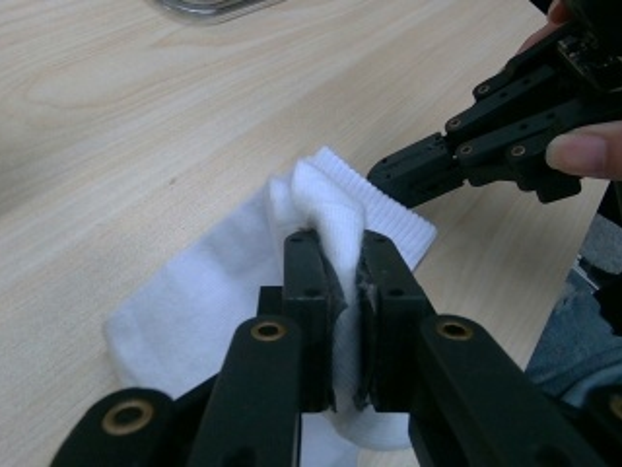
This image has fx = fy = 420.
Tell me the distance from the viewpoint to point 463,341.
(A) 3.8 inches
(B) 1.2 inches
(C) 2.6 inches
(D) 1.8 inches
C
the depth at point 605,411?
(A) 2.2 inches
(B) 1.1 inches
A
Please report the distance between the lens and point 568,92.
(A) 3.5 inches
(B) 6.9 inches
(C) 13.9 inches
B
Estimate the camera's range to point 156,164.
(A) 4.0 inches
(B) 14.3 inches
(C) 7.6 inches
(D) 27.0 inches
C
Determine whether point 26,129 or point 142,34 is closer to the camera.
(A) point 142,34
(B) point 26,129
B
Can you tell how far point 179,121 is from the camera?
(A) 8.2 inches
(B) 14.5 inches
A
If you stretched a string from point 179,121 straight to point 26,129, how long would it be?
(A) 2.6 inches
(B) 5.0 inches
A
